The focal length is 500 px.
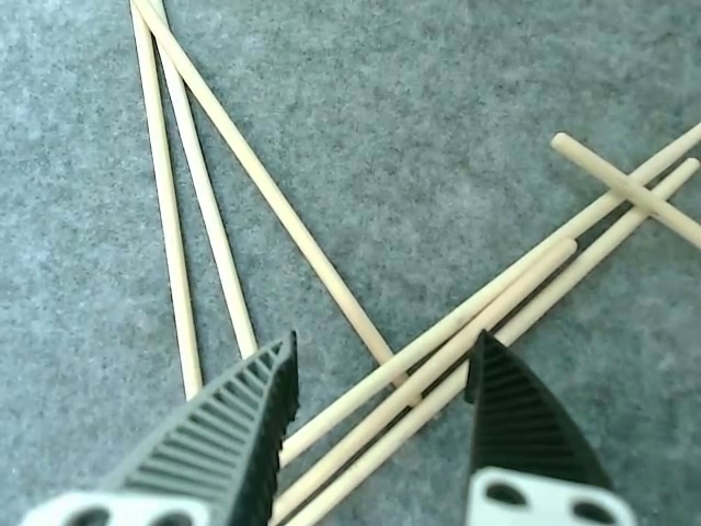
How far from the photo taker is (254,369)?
0.108m

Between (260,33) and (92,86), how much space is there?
0.052 metres

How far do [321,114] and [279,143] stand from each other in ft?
0.047

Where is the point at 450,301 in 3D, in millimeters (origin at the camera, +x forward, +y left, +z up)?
(137, -30, -11)

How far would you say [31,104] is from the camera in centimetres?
14.9

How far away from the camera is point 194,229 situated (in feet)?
0.469

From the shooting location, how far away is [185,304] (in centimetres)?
14.0

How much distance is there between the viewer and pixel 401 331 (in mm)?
137

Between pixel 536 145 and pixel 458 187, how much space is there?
24 millimetres

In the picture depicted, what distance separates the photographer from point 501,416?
0.301 ft

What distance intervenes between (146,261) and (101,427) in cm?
5.0

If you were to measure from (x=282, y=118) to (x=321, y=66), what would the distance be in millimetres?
19

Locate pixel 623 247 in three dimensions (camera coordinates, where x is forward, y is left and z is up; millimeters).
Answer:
(135, -76, 4)

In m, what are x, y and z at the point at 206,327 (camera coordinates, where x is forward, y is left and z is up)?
(0.141, 0.038, -0.019)

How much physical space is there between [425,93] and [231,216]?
0.065 m

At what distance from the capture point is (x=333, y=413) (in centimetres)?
13.1

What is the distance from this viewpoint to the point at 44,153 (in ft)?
0.485

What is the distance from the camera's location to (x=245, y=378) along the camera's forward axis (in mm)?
105
